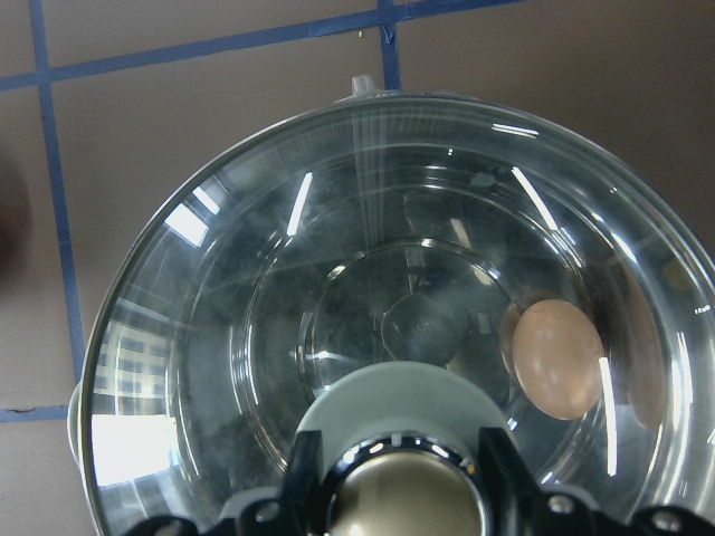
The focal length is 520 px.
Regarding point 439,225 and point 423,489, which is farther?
point 439,225

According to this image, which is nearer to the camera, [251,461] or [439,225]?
[251,461]

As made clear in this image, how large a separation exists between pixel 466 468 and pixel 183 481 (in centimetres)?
14.3

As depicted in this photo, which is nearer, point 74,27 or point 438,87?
point 438,87

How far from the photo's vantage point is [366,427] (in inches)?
5.56

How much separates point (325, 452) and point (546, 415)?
168mm

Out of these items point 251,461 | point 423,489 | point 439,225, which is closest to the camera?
point 423,489

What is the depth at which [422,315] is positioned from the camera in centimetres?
29.6

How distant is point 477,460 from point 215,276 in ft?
0.459

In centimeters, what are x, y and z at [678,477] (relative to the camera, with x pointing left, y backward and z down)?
(-12.0, -19.6, 8.1)

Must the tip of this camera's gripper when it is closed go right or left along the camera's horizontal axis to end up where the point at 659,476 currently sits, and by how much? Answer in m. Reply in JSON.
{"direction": "right", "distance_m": 0.106}

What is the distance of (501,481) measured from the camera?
130mm

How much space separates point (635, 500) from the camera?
213mm

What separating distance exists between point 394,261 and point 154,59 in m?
0.215

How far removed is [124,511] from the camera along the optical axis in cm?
19.9

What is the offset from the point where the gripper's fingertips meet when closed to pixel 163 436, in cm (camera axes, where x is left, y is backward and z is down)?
(9.6, -6.0, 1.3)

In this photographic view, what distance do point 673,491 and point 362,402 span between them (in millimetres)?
136

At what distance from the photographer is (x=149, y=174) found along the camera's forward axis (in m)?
0.350

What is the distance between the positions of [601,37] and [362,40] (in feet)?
0.472

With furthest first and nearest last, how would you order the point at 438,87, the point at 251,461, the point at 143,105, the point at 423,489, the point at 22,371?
the point at 22,371
the point at 143,105
the point at 438,87
the point at 251,461
the point at 423,489

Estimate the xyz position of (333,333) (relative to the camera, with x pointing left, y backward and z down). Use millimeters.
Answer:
(18, -294, 39)

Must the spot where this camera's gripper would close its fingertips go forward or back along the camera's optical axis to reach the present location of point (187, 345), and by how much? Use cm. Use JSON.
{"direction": "forward", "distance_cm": 7.0}

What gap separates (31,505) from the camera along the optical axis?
0.376 metres

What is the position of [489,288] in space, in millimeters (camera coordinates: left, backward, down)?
(-70, -288, 13)

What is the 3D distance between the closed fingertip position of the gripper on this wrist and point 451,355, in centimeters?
14.0

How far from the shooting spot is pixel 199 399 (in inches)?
9.22

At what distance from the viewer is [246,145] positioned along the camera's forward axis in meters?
0.201
